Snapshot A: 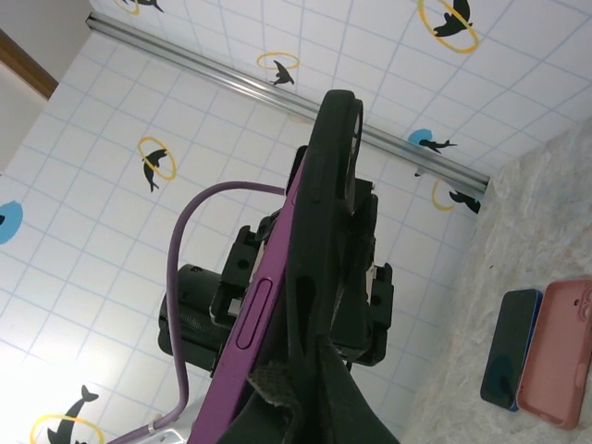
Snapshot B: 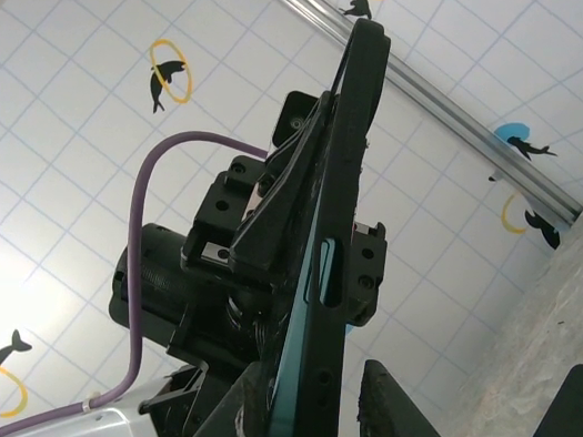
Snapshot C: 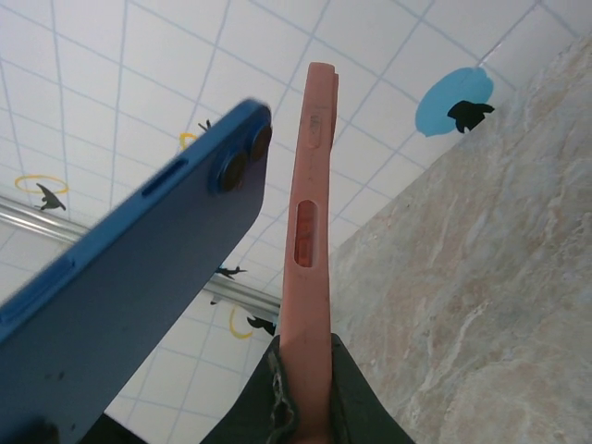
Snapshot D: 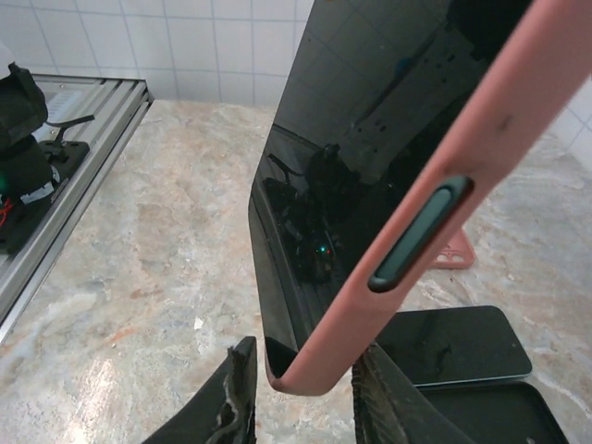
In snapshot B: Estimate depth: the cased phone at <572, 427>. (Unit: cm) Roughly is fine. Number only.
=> 39
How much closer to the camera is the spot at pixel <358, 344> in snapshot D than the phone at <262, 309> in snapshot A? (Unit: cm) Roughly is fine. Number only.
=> 3
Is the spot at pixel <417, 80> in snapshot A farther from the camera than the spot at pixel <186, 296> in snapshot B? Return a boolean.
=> True
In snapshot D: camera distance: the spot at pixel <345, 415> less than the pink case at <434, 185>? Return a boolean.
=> False
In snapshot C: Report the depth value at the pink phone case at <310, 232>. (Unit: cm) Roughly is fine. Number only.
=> 9
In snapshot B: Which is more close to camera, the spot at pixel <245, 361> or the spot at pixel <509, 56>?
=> spot at pixel <245, 361>
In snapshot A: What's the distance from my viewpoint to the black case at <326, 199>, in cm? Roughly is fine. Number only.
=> 10
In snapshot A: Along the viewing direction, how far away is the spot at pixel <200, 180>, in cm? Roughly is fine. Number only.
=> 78
